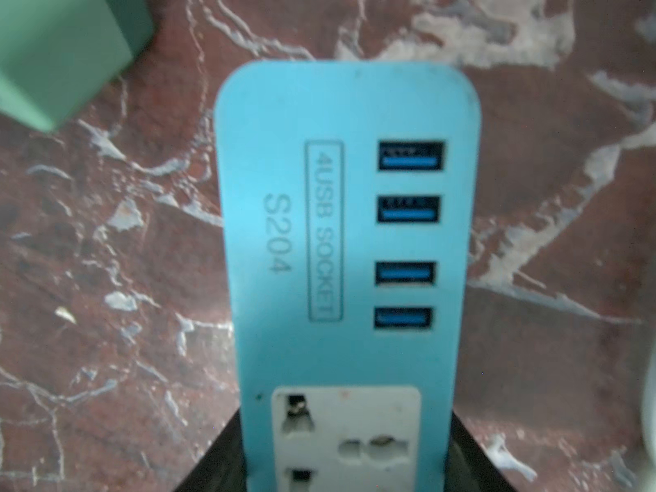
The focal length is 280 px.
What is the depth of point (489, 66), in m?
0.085
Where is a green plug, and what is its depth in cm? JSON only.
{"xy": [39, 52], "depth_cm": 6.8}
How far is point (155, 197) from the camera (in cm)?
10.0
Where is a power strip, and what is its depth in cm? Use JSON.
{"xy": [343, 431], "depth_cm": 6.4}
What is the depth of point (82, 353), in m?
0.114
